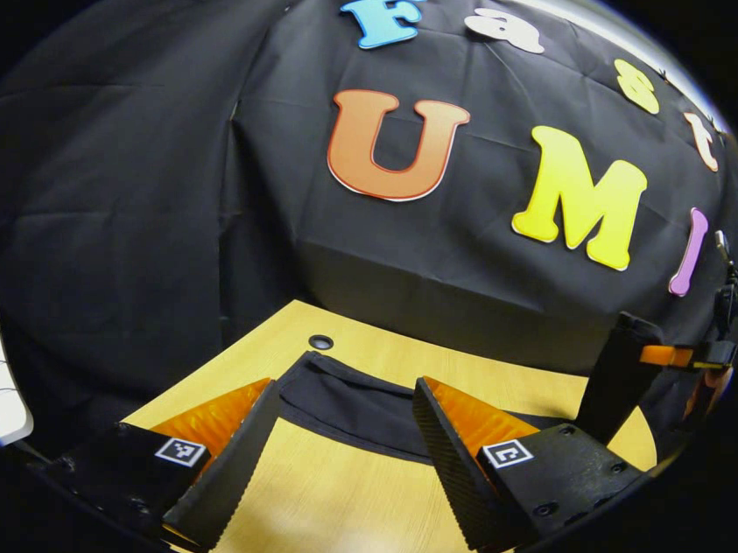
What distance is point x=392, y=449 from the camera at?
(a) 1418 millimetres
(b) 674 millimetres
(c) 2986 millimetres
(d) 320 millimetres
d
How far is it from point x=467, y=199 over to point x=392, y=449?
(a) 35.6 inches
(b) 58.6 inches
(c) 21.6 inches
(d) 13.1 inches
c
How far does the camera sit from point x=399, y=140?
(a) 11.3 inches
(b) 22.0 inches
b
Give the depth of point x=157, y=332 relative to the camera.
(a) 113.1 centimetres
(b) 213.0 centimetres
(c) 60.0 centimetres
c
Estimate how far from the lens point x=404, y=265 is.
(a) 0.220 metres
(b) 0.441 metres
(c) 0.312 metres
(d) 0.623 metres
d
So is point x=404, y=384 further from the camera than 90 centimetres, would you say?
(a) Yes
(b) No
b
